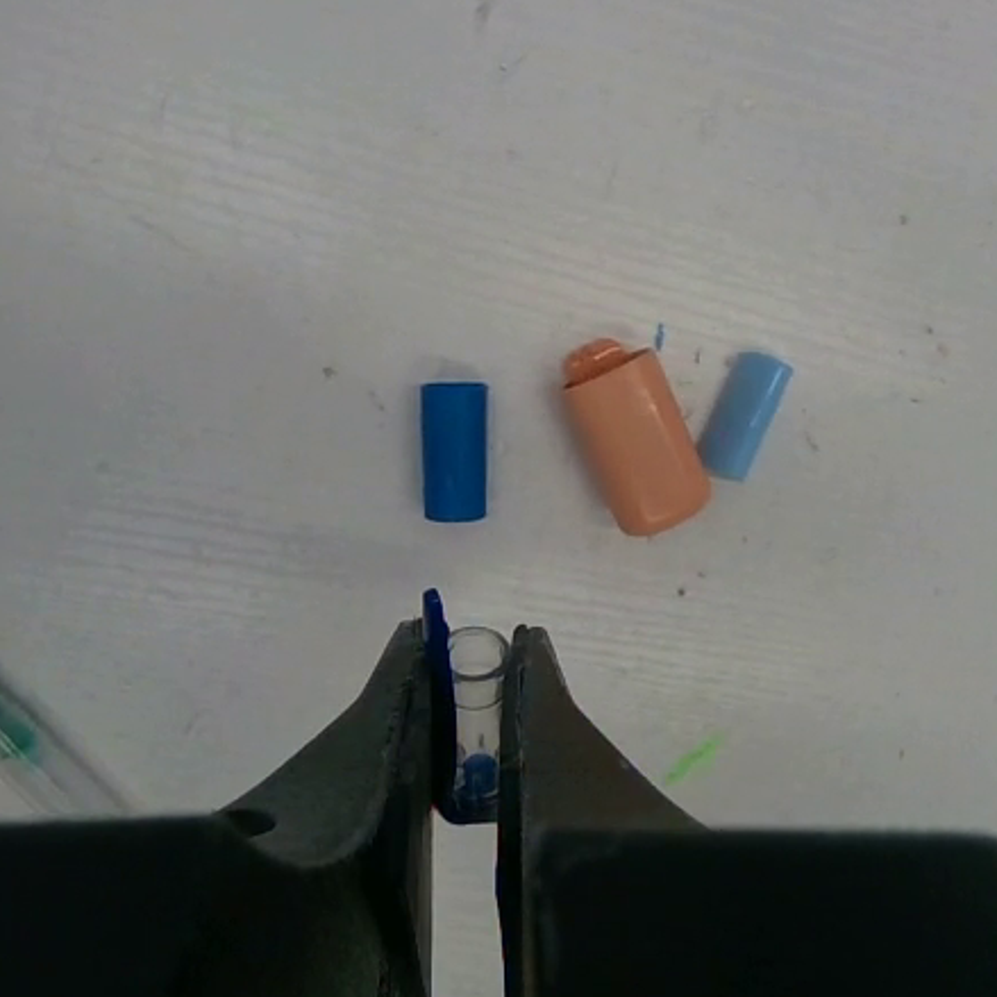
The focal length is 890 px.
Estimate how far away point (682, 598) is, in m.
0.225
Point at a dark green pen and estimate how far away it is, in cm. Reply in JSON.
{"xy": [28, 752], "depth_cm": 20.8}
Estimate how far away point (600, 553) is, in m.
0.219
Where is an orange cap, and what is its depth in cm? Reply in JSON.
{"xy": [623, 407], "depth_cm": 19.5}
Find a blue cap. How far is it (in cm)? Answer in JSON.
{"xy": [750, 400], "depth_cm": 20.9}
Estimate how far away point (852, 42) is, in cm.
20.4
